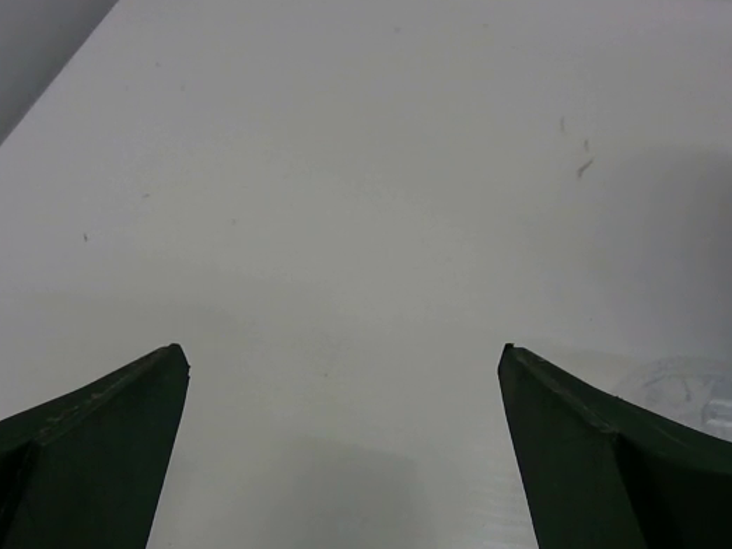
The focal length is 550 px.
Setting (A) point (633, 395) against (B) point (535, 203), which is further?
(B) point (535, 203)

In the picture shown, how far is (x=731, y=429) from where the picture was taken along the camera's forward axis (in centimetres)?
23.3

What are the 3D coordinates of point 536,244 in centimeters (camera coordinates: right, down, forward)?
(9.1, -1.6, 29.4)

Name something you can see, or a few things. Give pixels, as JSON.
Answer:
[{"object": "clear bottle", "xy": [731, 405]}]

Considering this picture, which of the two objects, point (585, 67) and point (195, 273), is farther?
point (585, 67)

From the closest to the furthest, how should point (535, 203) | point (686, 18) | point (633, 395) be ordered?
point (633, 395) → point (535, 203) → point (686, 18)

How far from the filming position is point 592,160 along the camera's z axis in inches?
13.02

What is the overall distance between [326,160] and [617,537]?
0.918ft

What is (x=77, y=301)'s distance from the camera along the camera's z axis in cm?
27.2

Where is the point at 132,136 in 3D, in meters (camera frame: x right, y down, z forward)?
(-0.147, -0.086, 0.345)

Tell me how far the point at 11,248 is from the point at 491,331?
0.26 m

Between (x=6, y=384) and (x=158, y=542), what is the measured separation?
0.11 meters

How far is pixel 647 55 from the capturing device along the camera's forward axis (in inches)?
15.54

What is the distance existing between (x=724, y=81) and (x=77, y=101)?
437 millimetres

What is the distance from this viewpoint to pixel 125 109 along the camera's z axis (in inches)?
14.22

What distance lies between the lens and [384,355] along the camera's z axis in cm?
25.5

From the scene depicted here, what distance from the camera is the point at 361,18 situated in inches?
16.66

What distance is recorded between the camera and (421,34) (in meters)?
0.41
